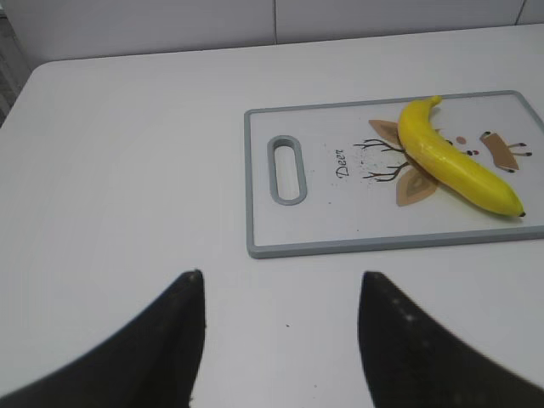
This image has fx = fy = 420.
The spot at pixel (286, 350) — depth? Roughly is fine.
350 mm.

Tell me how far into the scene the spot at pixel (257, 247) sits, measured from the camera. Roughly is fine.
411 mm.

Estimate depth: the spot at pixel (260, 47). Roughly is fine.
674 mm.

